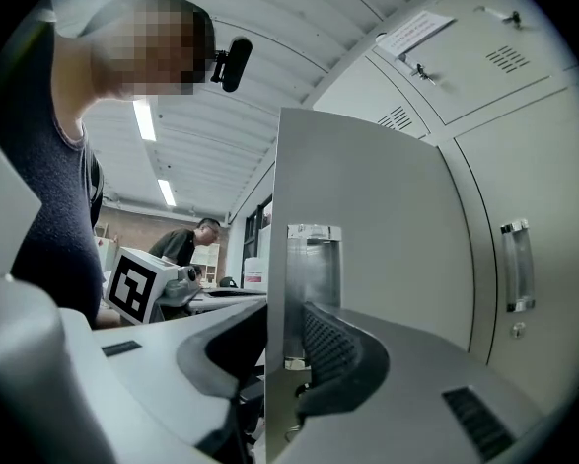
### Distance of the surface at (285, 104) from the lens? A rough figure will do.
134cm

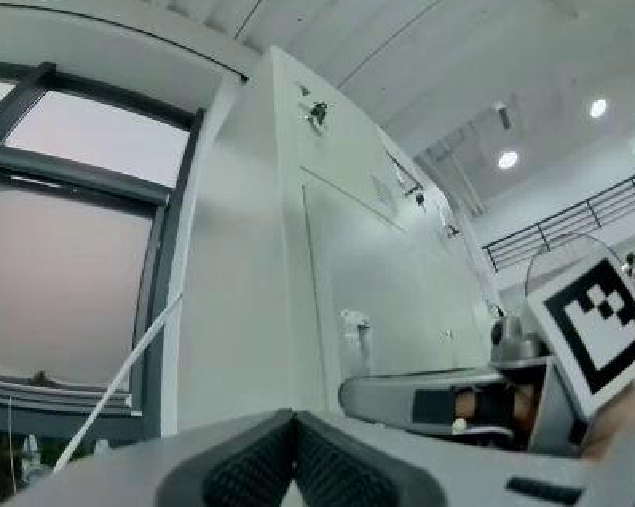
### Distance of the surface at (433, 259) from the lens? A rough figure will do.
49cm

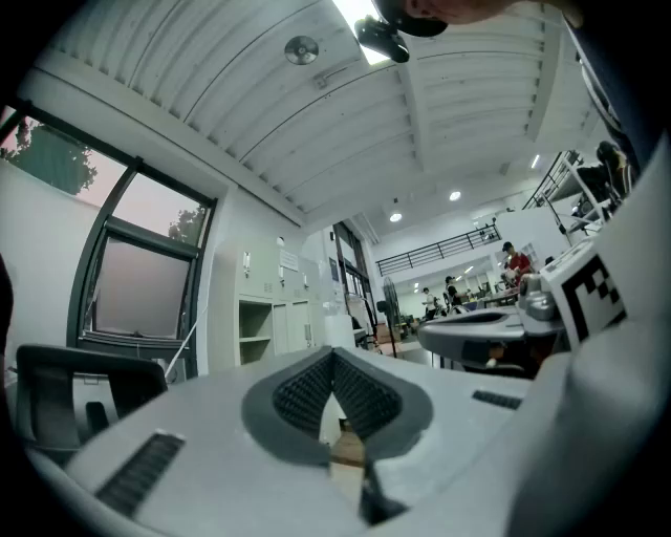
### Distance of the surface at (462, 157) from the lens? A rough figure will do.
135cm

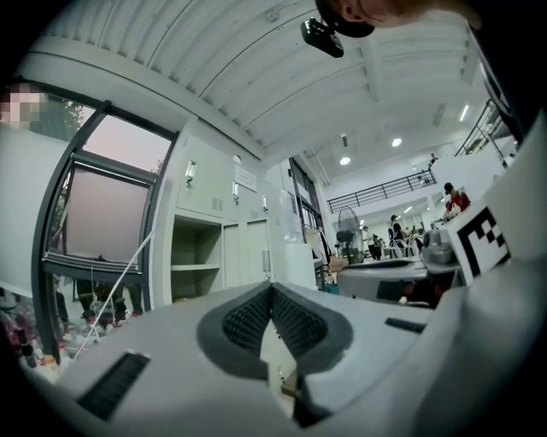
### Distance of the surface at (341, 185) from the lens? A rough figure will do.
607cm

